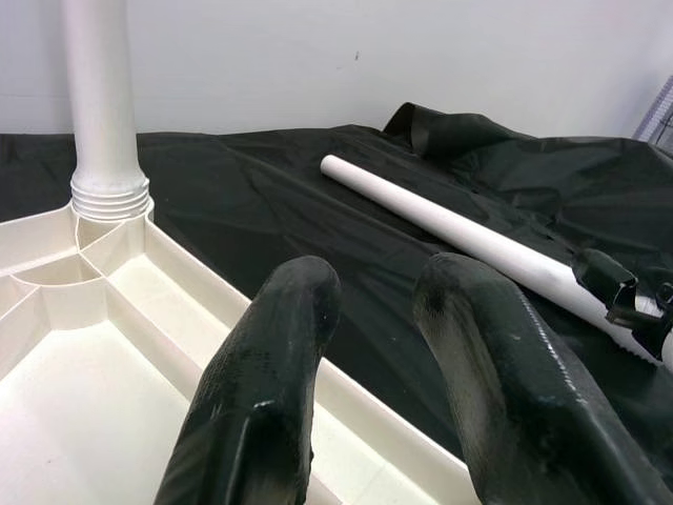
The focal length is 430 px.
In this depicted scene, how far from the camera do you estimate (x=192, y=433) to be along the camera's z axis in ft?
0.19

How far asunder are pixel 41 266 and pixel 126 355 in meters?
0.06

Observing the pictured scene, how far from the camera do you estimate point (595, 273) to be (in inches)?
12.27

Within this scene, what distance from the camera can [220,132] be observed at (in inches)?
19.73

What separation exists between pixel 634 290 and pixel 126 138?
1.120 ft

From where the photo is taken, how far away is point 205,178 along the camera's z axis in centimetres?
39.1

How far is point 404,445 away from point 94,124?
0.23 metres

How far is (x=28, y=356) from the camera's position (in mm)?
201

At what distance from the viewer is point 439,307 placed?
8.3cm

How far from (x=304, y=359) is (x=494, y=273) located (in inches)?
1.51

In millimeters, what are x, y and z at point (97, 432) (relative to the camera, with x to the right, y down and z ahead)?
(-106, 79, 184)

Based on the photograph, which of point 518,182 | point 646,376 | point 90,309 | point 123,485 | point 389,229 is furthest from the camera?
point 518,182

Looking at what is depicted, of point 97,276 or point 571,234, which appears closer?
point 97,276

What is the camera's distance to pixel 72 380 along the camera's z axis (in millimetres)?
199

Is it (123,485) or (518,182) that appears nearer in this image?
(123,485)

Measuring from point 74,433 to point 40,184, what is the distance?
0.736ft

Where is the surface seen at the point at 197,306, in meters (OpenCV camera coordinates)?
(-0.083, 0.032, 0.247)

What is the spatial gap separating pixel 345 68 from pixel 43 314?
1.703 ft

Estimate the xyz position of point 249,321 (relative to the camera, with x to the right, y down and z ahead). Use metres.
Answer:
(-0.015, 0.012, 0.070)

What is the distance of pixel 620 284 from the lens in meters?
0.29

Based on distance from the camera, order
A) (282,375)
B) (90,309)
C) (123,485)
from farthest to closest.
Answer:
(90,309)
(123,485)
(282,375)

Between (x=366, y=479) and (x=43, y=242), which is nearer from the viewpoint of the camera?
(x=366, y=479)

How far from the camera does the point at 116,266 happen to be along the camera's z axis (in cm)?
25.0
